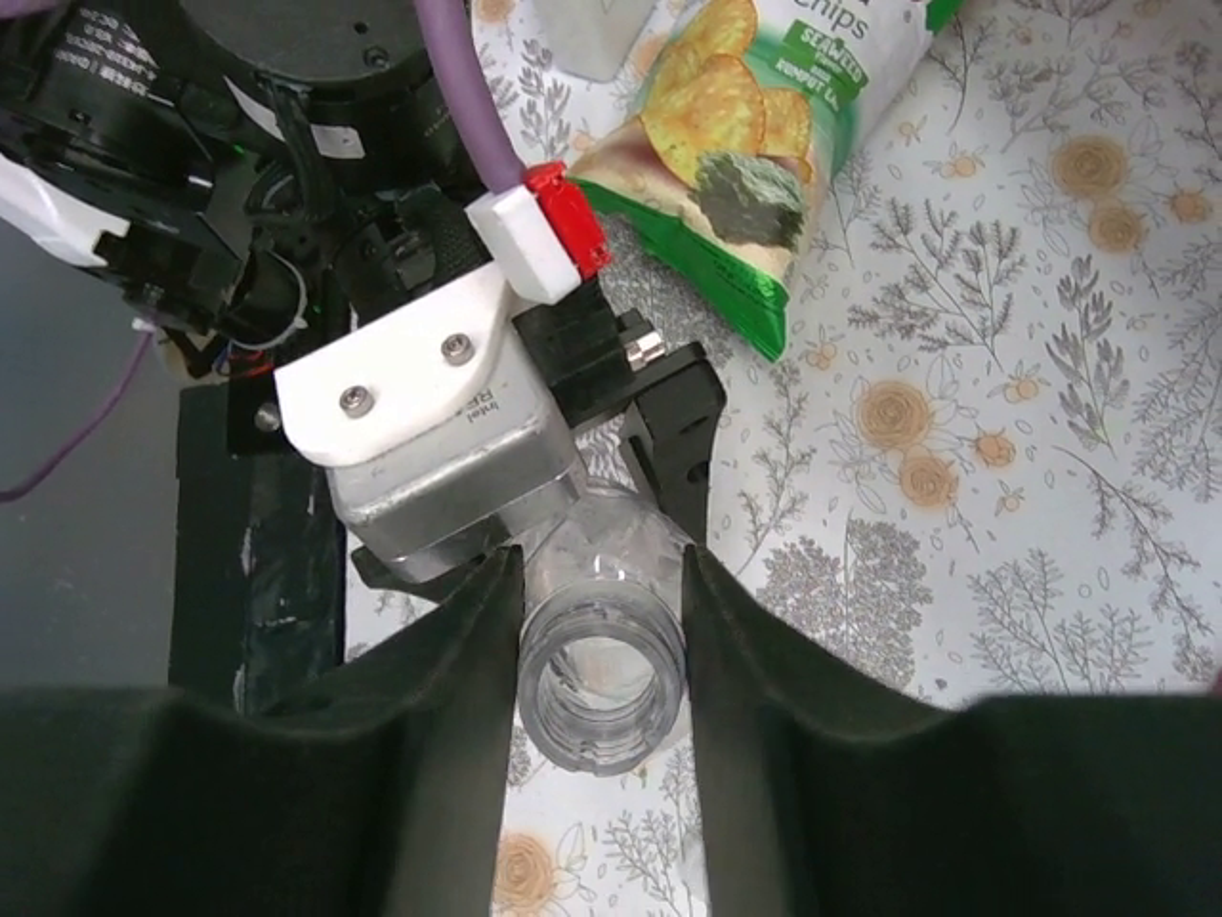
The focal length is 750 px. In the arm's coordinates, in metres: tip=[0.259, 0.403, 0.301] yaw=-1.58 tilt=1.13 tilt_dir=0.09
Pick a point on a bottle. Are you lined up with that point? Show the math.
Bottle: pixel (600, 663)
Spot straight below the gripper: (604, 563)
Offset right in the image ≈ 0.001 m
Offset up in the image ≈ -0.019 m
Image right, in the arm's axes = (cos(yaw), sin(yaw)) = (cos(-1.58), sin(-1.58)) = (-0.009, -1.000)
Image up, in the arm's axes = (-sin(yaw), cos(yaw)) = (1.000, -0.009)
Move = offset right × image right + offset up × image up = 0.001 × (-0.009, -1.000) + (-0.019) × (1.000, -0.009) = (-0.019, -0.001) m
Target = tip + move = (0.259, 0.403) + (-0.019, -0.001) = (0.240, 0.402) m
Length of the move = √((-0.019)² + (-0.001)²) = 0.019 m
Lined up (within 0.02 m)? 0.019 < 0.02, so yes
